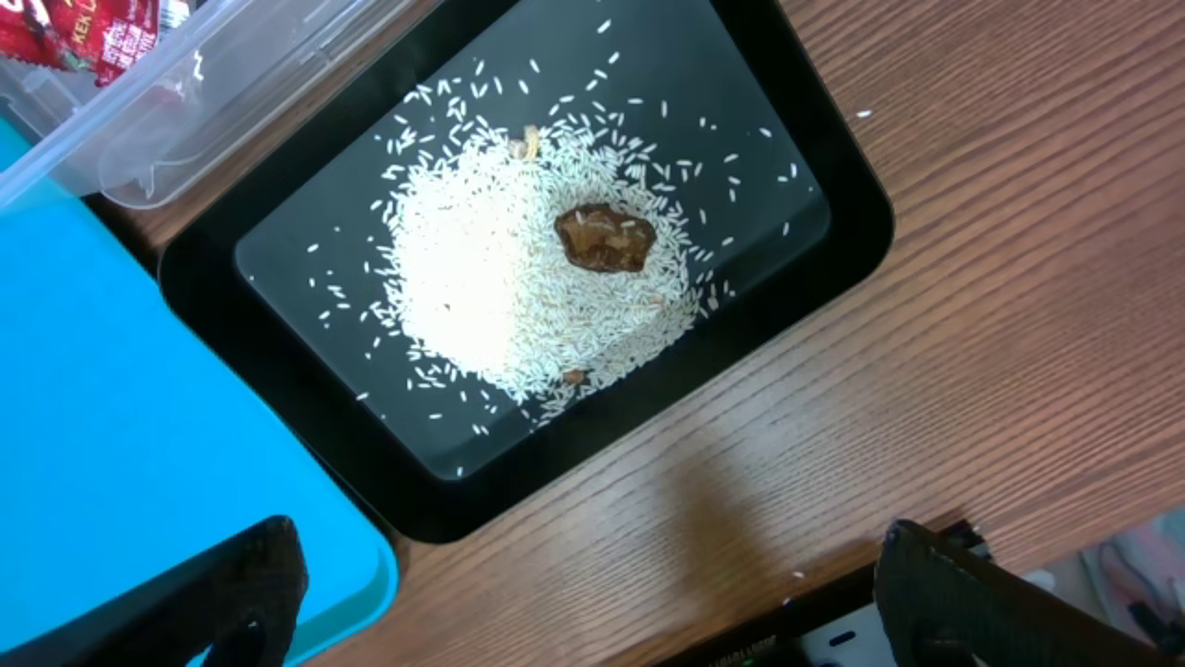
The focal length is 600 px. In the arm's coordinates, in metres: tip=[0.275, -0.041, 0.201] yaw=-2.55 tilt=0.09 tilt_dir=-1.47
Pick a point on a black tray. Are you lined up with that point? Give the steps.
Black tray: at (791, 269)
Where the gripper would land: (573, 264)
Error right in the image ≈ 0.106 m
Error up in the image ≈ -0.007 m
Image right, in the arm's axes = (cos(yaw), sin(yaw)) = (cos(-2.55), sin(-2.55)) = (-0.830, -0.558)
Image up, in the arm's axes = (-sin(yaw), cos(yaw)) = (0.558, -0.830)
Move = error right * image right + error up * image up = 0.106 * (-0.830, -0.558) + (-0.007) * (0.558, -0.830) = (-0.092, -0.053) m
New position = tip + move = (0.275, -0.041) + (-0.092, -0.053) = (0.183, -0.094) m
Length of the move = sqrt((-0.092)^2 + (-0.053)^2) = 0.106 m
Lined up (within 0.02 m)? 0.106 >= 0.02, so no
